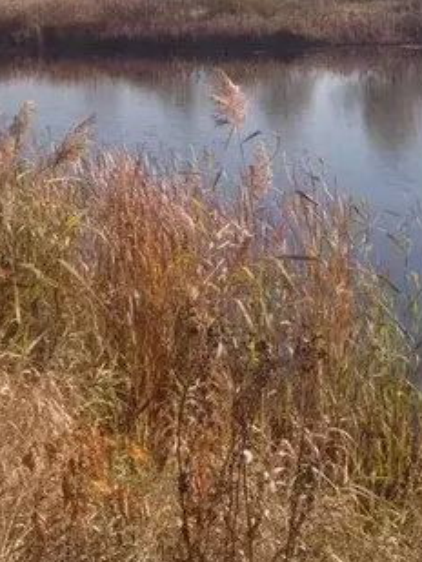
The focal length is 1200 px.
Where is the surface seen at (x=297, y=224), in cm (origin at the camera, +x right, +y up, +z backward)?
(48, 32, -672)

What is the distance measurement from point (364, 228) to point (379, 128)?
8.66 meters

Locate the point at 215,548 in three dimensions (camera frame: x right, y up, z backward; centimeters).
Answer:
(1, -60, -276)

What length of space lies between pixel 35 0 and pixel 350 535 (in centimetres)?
3116

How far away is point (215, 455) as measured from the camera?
3.65m

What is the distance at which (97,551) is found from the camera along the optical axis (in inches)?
115

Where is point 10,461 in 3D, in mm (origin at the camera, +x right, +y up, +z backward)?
(-605, -539, -3625)

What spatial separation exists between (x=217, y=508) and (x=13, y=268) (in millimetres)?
3241

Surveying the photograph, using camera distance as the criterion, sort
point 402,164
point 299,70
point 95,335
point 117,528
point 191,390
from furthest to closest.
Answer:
1. point 299,70
2. point 402,164
3. point 95,335
4. point 117,528
5. point 191,390

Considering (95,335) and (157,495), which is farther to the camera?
(95,335)

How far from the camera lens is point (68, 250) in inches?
238

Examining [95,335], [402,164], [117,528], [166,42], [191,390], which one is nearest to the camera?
[191,390]

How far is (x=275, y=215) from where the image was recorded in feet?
25.0

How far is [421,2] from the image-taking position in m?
27.2

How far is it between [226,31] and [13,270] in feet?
67.8

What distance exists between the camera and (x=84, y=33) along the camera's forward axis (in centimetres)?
2694

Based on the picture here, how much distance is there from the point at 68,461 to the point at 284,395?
5.77 feet

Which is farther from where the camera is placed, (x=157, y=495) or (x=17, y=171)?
(x=17, y=171)

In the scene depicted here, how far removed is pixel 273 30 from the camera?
25293 millimetres

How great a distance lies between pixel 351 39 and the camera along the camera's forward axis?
81.9 ft

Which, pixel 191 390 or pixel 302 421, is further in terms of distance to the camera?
pixel 302 421

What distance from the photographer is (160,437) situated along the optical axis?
4.76m

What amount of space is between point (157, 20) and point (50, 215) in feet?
69.4
